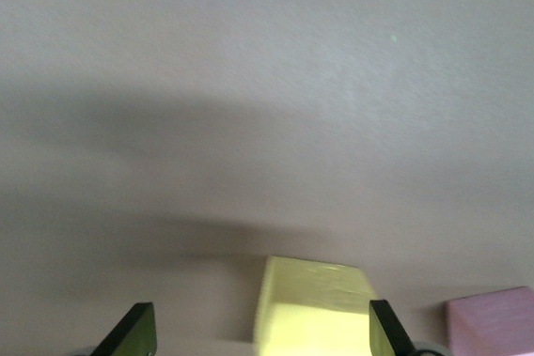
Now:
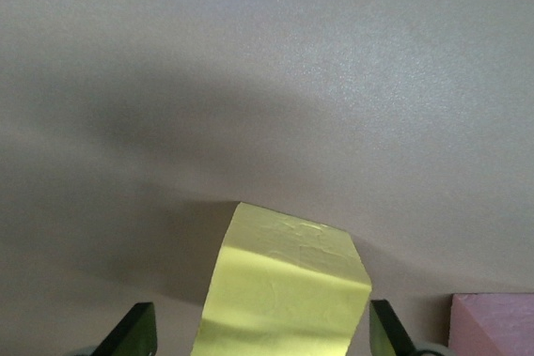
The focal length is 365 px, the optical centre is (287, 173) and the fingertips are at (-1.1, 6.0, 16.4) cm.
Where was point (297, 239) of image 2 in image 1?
[322, 283]
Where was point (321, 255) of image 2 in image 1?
[344, 296]
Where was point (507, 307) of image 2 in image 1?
[490, 305]
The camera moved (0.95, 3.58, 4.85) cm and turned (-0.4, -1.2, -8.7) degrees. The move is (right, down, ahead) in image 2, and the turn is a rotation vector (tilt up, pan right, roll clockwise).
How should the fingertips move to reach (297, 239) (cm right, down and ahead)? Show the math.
In image 1: (322, 283)
Lens distortion: small
Corrected for the turn = (322, 283) rotated by (0.4, 1.2, 8.7) degrees = (313, 285)
Parallax in y = 285 - 239 = 46 px
Pixels from centre = 285 - 173 = 112 px
Depth = (focal length * move down - pixels from centre * move ahead) / parallax = (365 * 3.58 - 112 * 4.85) / 46 = (1306.7 - 543.2) / 46 = 763.5 / 46 = 16.6 cm
Right of the camera = (x - centre x) * depth / focal length = (297 - 287) * 16.6 / 365 = 0.5 cm
Down from the camera = (y - centre y) * depth / focal length = (239 - 173) * 16.6 / 365 = 3.0 cm
From the fingertips = (right, down, depth) - fingertips = (0.5, 3.0, 16.6) - (-1.1, 6.0, 16.4) = (1.6, -3.0, 0.2) cm
Between the fingers? no
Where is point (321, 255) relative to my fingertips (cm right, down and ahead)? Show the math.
In image 1: (344, 296)
Lens distortion: small
Corrected for the turn = (344, 296) rotated by (0.4, 1.2, 8.7) degrees = (333, 301)
Parallax in y = 301 - 255 = 46 px
Pixels from centre = 301 - 173 = 128 px
Depth = (focal length * move down - pixels from centre * move ahead) / parallax = (365 * 3.58 - 128 * 4.85) / 46 = (1306.7 - 620.8) / 46 = 685.9 / 46 = 14.9 cm
Right of the camera = (x - centre x) * depth / focal length = (321 - 287) * 14.9 / 365 = 1.4 cm
Down from the camera = (y - centre y) * depth / focal length = (255 - 173) * 14.9 / 365 = 3.3 cm
From the fingertips = (right, down, depth) - fingertips = (1.4, 3.3, 14.9) - (-1.1, 6.0, 16.4) = (2.5, -2.7, -1.5) cm
Between the fingers? no
